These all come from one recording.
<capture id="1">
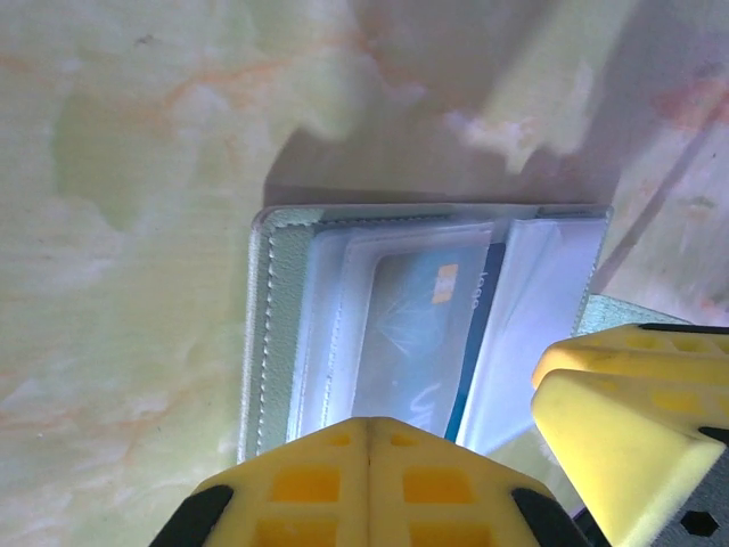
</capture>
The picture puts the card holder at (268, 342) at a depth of 0.099 m.
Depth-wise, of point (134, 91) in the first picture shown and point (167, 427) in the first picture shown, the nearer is point (134, 91) in the first picture shown.
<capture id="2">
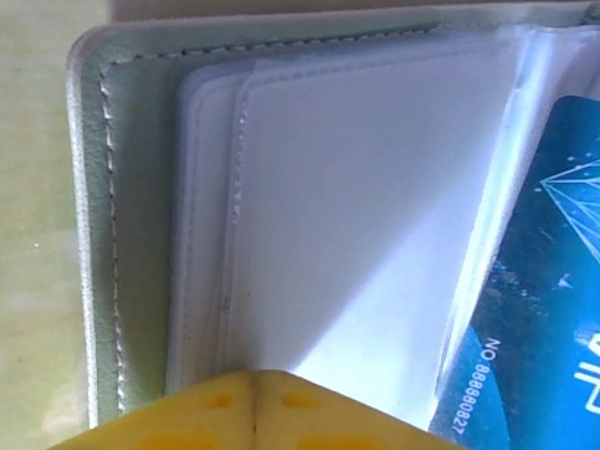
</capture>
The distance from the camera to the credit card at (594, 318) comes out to 0.126 m.
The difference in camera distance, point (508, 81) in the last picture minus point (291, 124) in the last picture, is 0.030 m.
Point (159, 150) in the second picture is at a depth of 0.071 m.
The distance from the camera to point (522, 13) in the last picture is 0.106 m.
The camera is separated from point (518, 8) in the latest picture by 0.105 m.
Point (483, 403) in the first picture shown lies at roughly 0.161 m from the camera.
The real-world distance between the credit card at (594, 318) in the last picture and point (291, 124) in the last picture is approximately 0.085 m.
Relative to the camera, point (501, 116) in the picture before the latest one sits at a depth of 0.125 m.
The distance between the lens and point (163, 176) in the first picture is 0.074 m.
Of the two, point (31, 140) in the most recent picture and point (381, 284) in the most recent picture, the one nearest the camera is point (31, 140) in the most recent picture.
